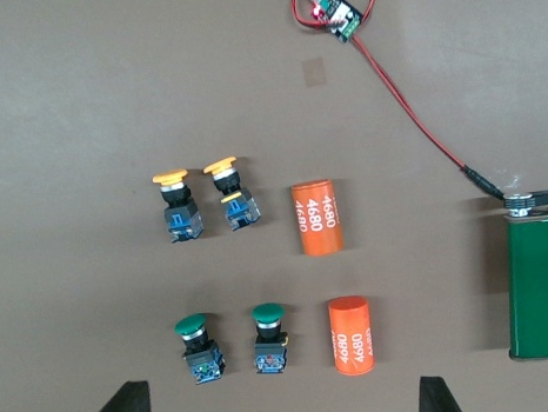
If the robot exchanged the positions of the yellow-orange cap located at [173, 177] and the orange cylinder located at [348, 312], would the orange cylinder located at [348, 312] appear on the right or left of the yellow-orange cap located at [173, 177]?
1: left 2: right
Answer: 1
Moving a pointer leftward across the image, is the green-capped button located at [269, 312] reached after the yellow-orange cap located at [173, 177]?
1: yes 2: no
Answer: 2
